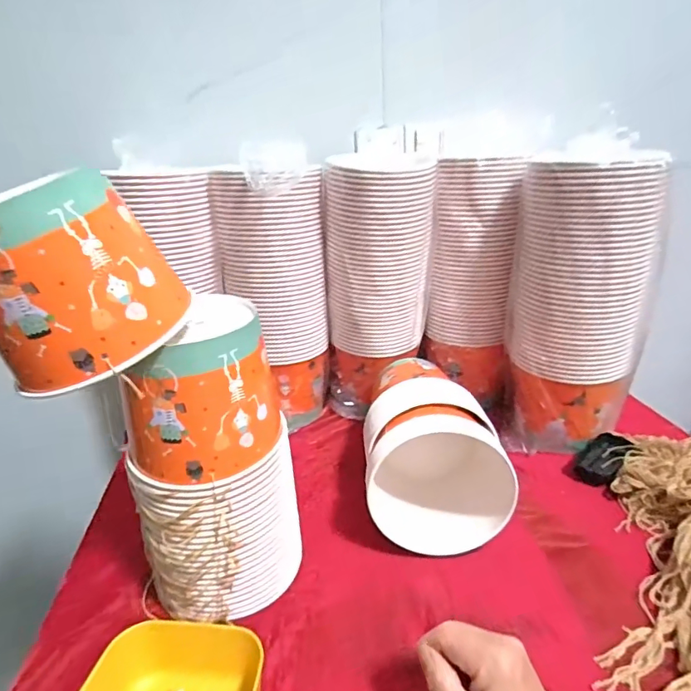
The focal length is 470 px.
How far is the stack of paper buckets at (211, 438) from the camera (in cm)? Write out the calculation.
Edges: (192, 296), (263, 609)
Real span ≈ 33.5 cm
Apparent span = √((263 − 192)² + (609 − 296)²) = 321 px
Depth = focal length × real span / apparent span = 470 × 33.5 / 321 = 49.0 cm
